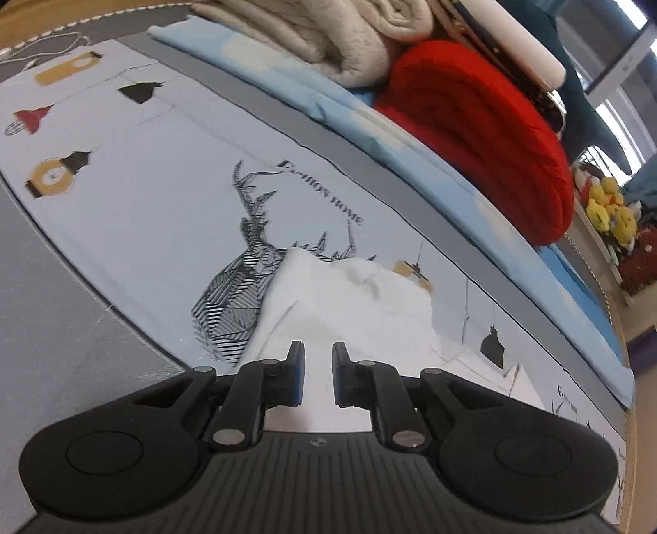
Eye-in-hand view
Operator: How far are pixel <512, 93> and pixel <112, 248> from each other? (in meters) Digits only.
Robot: 0.701
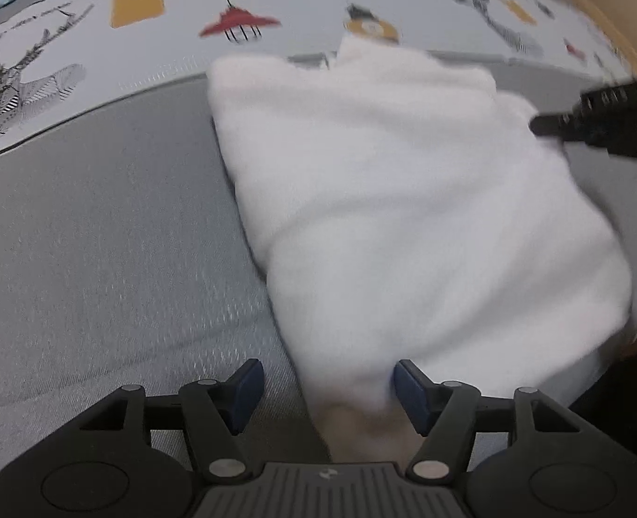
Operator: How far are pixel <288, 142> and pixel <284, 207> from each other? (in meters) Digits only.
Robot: 0.038
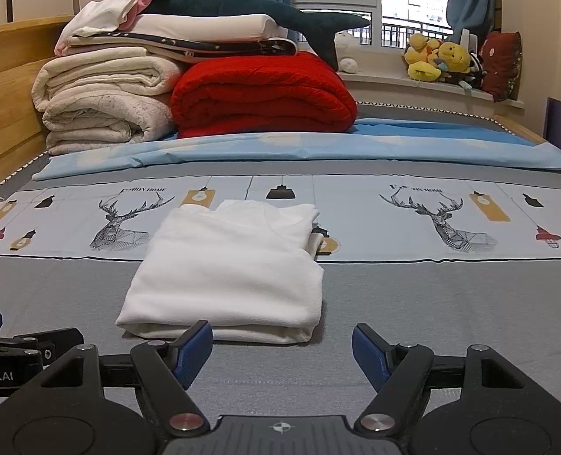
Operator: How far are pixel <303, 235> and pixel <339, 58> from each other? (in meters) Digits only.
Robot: 1.222
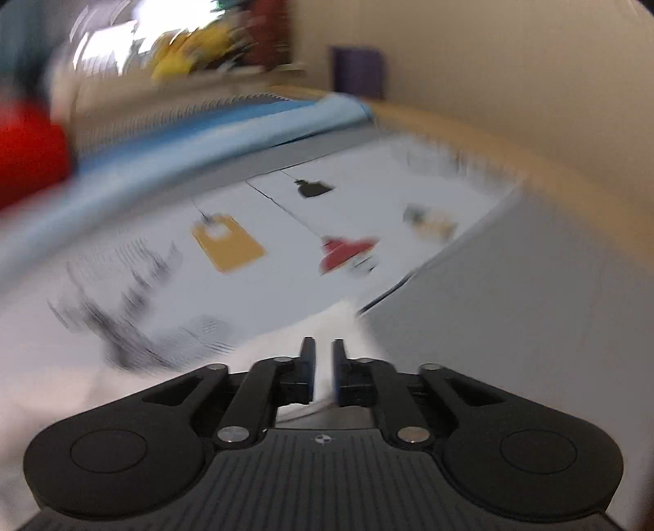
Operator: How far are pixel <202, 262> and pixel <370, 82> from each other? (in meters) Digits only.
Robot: 1.026
